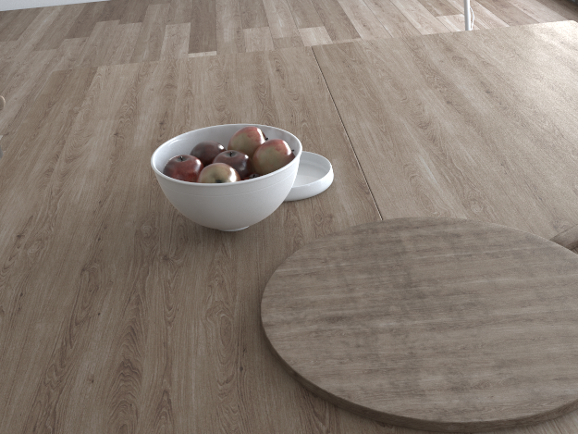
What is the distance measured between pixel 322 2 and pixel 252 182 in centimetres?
539

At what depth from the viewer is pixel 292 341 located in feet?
4.41

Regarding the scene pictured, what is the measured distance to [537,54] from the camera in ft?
8.66

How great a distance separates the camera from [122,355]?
4.48 ft

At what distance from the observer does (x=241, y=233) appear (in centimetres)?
171

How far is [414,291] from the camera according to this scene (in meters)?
1.45

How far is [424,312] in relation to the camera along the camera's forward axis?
1400 millimetres

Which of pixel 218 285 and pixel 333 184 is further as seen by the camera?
pixel 333 184

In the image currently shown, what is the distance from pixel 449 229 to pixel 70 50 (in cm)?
486

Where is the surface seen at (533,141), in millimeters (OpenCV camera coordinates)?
(592, -187, 2039)

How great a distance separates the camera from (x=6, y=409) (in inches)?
49.6

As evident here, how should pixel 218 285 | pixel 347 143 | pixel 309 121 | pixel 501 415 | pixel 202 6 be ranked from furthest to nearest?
pixel 202 6, pixel 309 121, pixel 347 143, pixel 218 285, pixel 501 415

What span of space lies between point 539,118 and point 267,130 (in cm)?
78

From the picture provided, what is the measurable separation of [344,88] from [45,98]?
97 cm

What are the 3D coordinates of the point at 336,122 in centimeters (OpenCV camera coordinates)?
(13, -26, 223)

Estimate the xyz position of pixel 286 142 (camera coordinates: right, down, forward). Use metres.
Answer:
(-0.01, -0.15, 1.68)

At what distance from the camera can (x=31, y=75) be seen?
5411 mm

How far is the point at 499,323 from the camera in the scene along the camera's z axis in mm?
1362

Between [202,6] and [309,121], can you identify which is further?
[202,6]

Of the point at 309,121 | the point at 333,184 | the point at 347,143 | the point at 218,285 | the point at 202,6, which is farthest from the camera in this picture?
the point at 202,6

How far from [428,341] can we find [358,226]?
0.39 metres

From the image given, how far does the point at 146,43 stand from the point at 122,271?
458 centimetres
